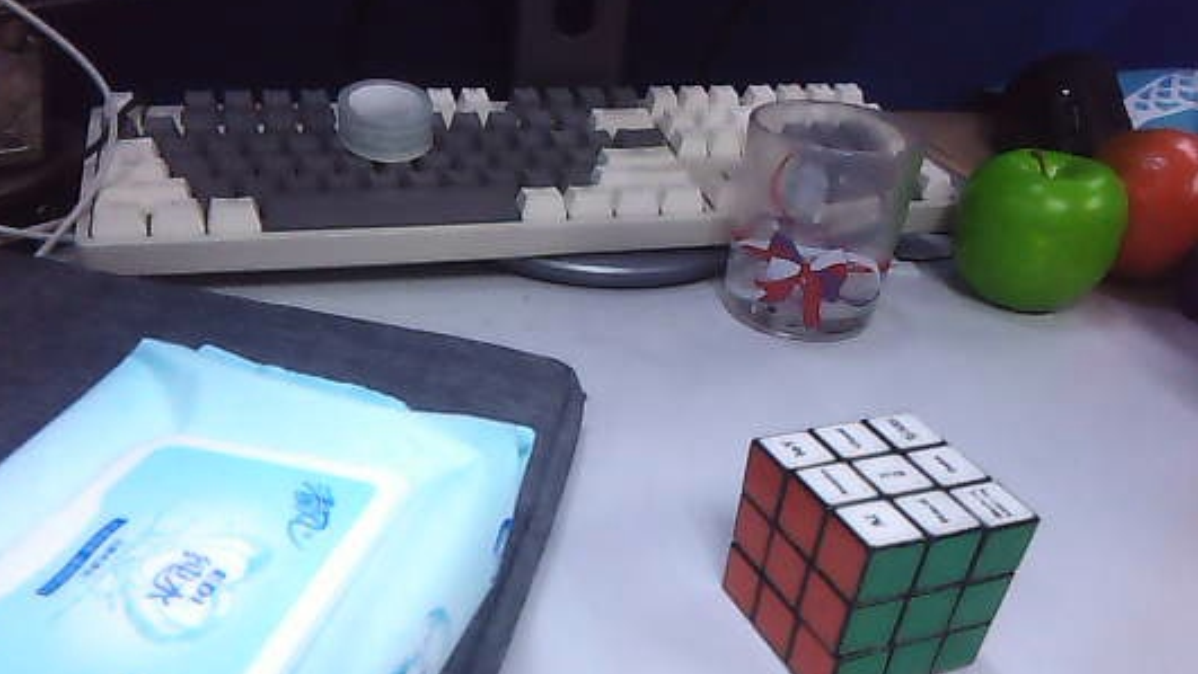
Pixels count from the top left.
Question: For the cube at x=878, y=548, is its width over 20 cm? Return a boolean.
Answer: false

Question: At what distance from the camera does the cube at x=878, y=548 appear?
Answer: 26.4 cm

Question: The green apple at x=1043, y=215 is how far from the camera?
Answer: 49.8 cm

